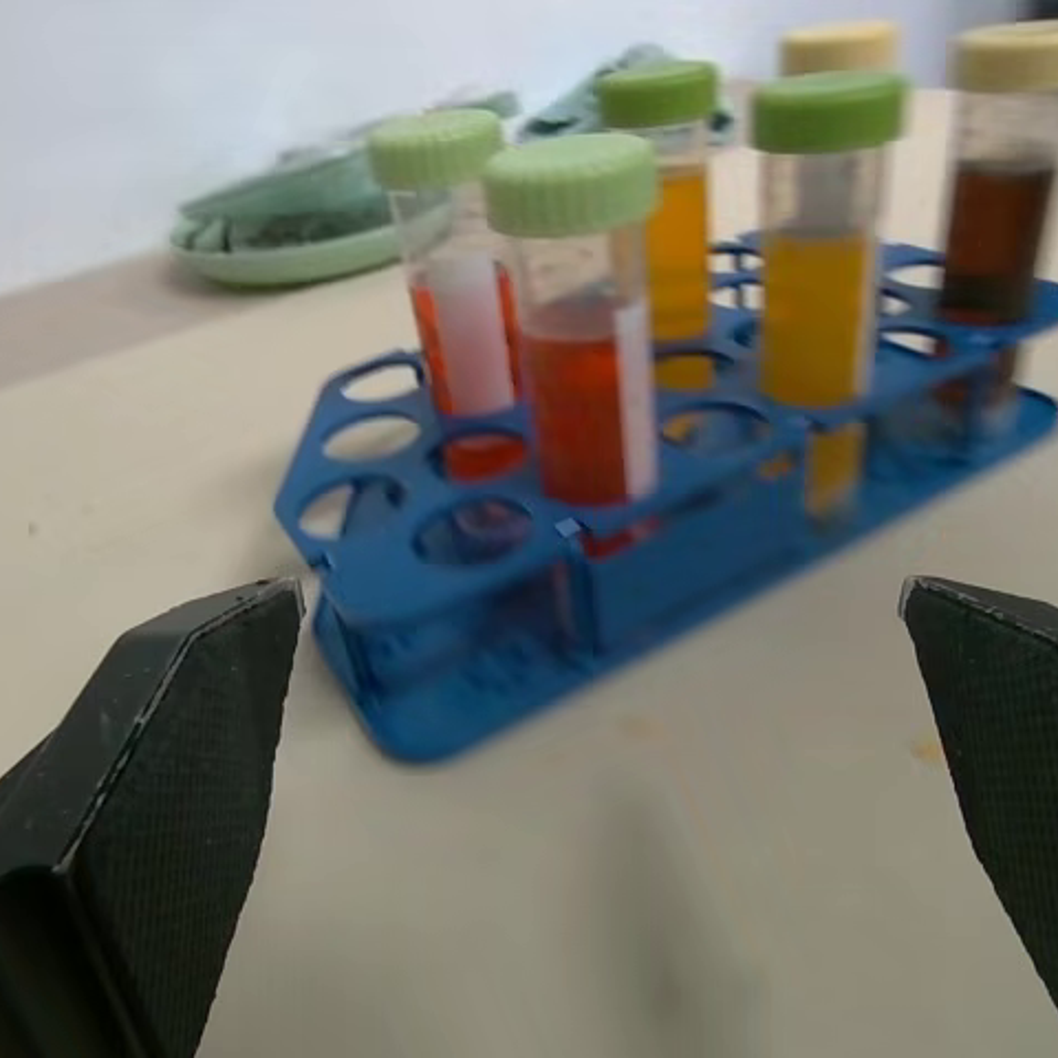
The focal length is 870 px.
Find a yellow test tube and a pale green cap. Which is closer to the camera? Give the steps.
Yellow test tube: at (823, 126), depth ≈ 18.6 cm
Pale green cap: at (426, 153), depth ≈ 21.1 cm
Depths: 18.6 < 21.1
Closer to the camera: yellow test tube
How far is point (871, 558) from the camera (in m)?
0.237
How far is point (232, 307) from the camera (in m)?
0.494
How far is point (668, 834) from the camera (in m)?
0.172
